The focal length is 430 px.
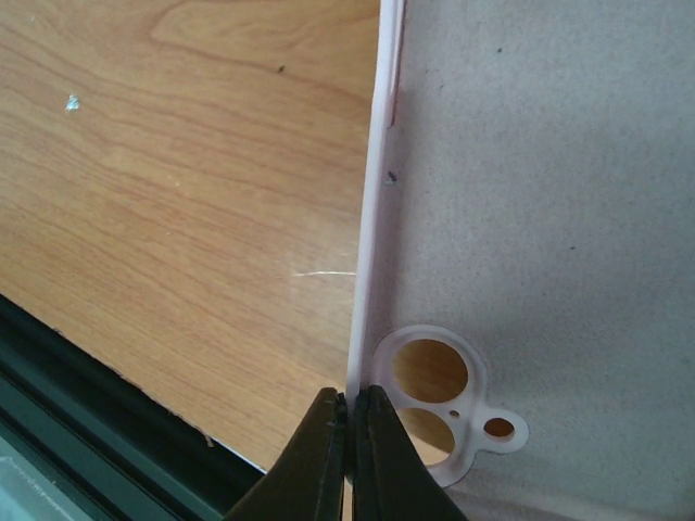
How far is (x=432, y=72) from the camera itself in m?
0.09

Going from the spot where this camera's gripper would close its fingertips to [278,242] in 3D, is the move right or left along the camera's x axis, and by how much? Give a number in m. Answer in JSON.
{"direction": "left", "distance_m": 0.021}

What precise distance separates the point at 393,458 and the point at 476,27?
0.261ft

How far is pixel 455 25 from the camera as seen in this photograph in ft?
0.28

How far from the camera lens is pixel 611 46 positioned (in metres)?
0.07

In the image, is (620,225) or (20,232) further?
(20,232)

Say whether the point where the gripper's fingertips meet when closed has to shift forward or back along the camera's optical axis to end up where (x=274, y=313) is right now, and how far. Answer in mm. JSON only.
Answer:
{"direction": "forward", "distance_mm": 29}

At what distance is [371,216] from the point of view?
0.10m

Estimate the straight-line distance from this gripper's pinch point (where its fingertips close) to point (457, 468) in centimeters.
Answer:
3.1

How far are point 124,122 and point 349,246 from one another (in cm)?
8.9

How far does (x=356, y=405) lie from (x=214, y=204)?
0.08 m

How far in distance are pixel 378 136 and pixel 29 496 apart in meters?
0.25

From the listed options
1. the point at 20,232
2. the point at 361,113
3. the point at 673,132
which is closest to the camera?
the point at 673,132

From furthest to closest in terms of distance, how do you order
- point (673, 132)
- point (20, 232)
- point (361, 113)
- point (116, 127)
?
1. point (20, 232)
2. point (116, 127)
3. point (361, 113)
4. point (673, 132)

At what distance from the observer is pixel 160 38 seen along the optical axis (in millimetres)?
124

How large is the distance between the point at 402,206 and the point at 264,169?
0.04 metres

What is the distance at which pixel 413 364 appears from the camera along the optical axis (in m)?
0.10

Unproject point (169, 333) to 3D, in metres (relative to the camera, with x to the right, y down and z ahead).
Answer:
(-0.062, 0.026, 0.148)

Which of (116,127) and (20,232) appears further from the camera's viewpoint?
(20,232)

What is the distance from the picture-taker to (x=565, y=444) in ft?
0.30

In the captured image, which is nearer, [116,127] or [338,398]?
[338,398]

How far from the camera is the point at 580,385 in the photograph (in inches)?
3.47

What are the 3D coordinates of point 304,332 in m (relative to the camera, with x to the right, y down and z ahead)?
(-0.012, 0.021, 0.121)

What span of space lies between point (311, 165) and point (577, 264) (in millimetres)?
66

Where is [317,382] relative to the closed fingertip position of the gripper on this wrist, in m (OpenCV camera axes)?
(-0.010, 0.003, 0.027)

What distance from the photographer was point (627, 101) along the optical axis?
0.07 m

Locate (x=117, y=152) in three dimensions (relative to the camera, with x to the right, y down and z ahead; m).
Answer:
(-0.077, -0.036, 0.142)
